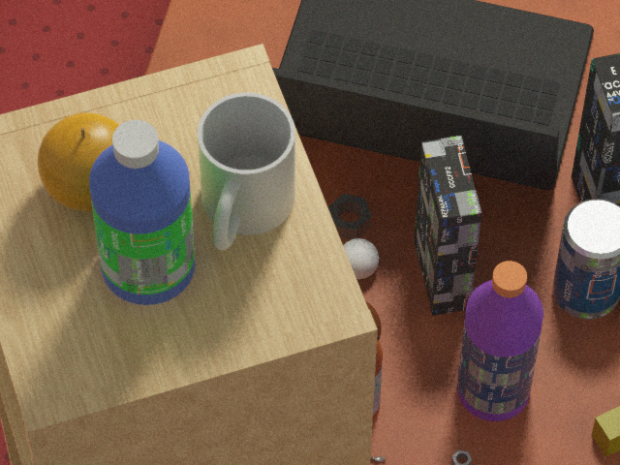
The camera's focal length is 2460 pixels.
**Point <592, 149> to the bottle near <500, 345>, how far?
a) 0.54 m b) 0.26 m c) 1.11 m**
b

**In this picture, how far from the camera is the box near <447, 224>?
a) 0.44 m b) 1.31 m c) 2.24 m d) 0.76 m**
c

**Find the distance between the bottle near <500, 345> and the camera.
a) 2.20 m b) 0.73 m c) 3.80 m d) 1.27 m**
a

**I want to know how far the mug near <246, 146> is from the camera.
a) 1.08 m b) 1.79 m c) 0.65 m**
b

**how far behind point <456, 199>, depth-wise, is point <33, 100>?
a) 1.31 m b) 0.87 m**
a

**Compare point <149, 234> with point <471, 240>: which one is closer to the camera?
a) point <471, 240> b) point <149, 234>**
b

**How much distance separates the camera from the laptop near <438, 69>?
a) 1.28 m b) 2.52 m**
b

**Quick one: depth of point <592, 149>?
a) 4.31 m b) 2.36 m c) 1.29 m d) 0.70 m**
b

